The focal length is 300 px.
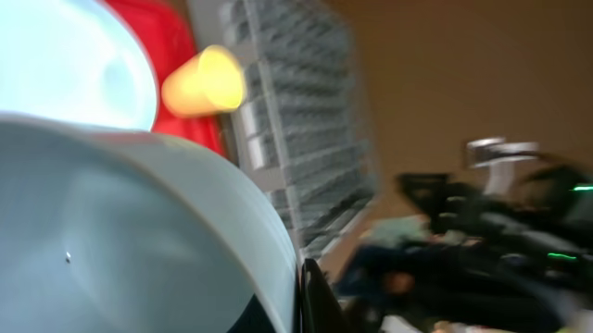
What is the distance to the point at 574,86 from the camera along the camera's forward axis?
0.74m

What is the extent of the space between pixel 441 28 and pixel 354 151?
0.42 m

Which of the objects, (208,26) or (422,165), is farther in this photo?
(422,165)

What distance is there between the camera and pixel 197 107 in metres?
0.38

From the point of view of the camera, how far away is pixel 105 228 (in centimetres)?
12.6

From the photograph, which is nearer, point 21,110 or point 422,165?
point 21,110

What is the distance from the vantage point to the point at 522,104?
0.79m

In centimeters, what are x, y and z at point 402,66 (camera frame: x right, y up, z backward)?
(31.0, 29.9, -88.5)

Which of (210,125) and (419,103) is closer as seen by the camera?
(210,125)

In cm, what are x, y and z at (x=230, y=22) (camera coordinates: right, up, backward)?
(-9.9, 21.3, -44.0)

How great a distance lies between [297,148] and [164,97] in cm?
26.7

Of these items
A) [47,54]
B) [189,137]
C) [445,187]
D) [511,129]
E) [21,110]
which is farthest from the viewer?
[511,129]

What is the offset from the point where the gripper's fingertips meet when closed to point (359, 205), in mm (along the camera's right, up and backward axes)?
(163, -68, -698)

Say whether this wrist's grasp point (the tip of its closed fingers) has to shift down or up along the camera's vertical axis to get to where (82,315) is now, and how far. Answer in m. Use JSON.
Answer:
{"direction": "down", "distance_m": 0.027}

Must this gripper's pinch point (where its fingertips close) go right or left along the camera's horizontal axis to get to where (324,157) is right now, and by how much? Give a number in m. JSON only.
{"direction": "right", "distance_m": 0.062}

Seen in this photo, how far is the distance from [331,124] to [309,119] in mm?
111

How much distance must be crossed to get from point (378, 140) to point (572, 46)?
51.4 cm

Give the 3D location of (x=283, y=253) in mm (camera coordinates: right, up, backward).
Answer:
(-4, -24, -84)

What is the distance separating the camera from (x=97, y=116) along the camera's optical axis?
0.31m

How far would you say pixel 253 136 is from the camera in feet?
1.49

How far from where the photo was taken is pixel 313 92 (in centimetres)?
66.6

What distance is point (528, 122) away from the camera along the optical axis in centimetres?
78.8

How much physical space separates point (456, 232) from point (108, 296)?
345 mm

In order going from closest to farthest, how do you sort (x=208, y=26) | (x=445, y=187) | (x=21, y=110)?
1. (x=21, y=110)
2. (x=445, y=187)
3. (x=208, y=26)

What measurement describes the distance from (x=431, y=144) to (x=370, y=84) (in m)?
0.26

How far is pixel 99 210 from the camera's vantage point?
124mm

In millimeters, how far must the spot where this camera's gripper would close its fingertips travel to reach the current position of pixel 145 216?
71
